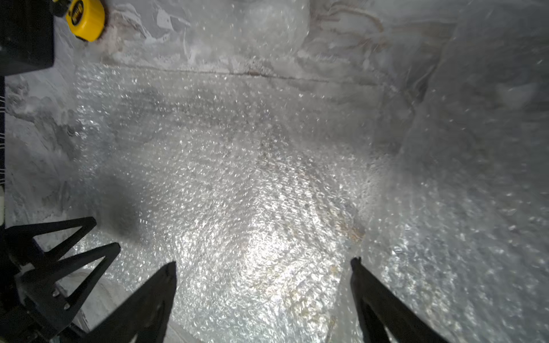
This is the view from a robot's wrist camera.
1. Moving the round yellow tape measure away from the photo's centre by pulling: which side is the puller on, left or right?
left
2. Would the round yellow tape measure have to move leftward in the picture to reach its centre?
no
